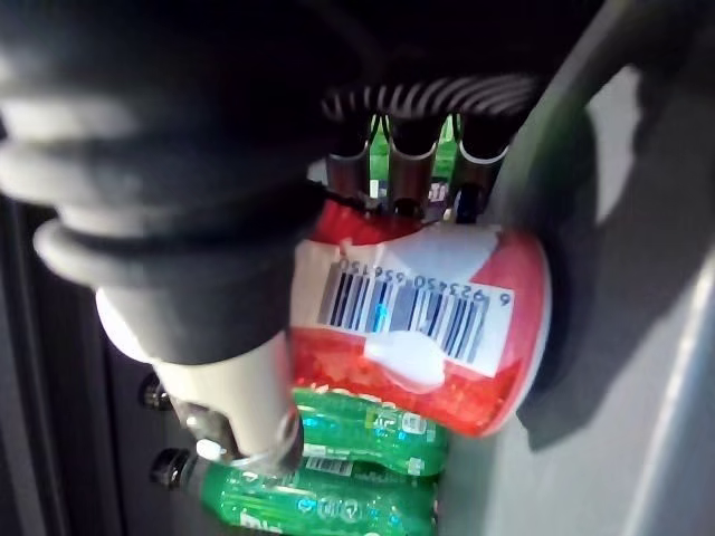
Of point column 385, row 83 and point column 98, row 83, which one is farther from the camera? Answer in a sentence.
Between point column 98, row 83 and point column 385, row 83, the more distant from the lens is point column 385, row 83.

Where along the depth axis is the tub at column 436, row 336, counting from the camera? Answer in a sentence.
Relative to the camera, the tub at column 436, row 336 sits at a depth of 3.4 in.

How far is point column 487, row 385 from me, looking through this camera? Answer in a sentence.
Point column 487, row 385 lies at roughly 3.3 in from the camera.

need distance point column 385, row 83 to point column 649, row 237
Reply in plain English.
Straight-line distance, point column 385, row 83 to point column 649, row 237: 2.2 in.

